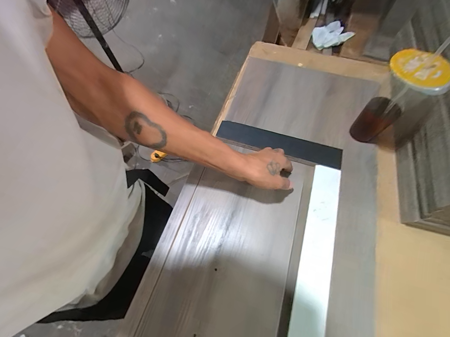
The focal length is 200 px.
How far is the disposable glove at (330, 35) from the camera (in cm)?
142.8
